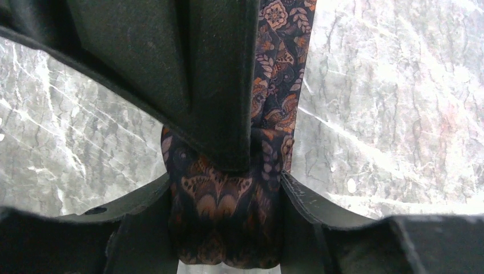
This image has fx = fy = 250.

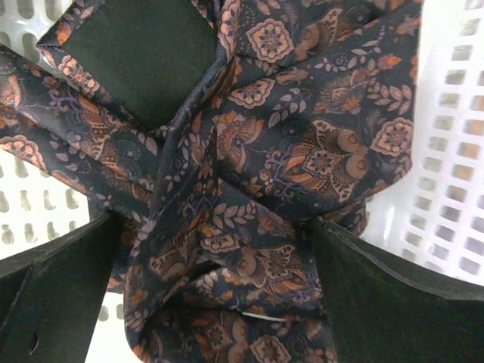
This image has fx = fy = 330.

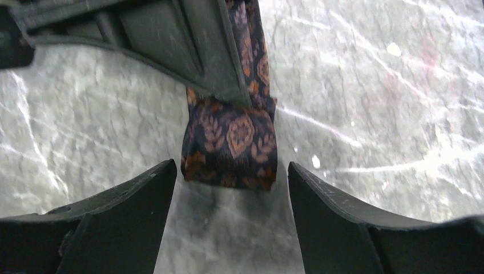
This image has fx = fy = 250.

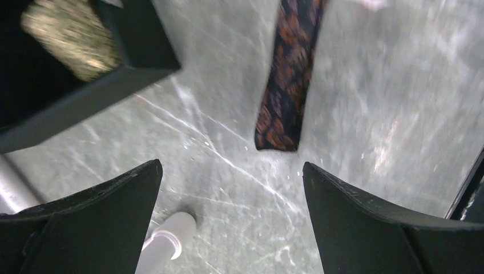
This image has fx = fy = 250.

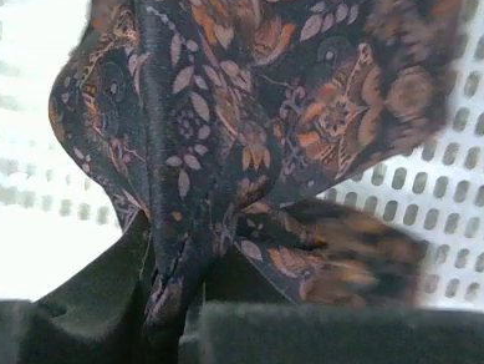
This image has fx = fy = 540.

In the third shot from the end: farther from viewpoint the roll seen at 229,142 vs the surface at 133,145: the surface at 133,145
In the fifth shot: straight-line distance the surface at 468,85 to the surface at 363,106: 2.0 inches
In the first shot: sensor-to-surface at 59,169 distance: 6.1 inches
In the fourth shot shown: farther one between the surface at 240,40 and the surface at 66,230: the surface at 240,40
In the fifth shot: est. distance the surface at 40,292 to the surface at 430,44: 8.7 inches
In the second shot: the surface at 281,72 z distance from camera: 5.5 inches
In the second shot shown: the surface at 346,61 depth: 5.5 inches
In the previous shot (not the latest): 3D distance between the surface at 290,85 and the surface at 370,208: 5.2 inches
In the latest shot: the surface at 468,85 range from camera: 9.1 inches
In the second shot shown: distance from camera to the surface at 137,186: 5.2 inches
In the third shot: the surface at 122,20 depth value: 5.1 inches
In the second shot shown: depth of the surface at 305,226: 6.2 inches
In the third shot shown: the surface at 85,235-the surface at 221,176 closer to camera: the surface at 85,235
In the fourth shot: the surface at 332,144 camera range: 8.9 inches
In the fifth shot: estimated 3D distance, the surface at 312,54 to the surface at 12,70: 5.4 inches
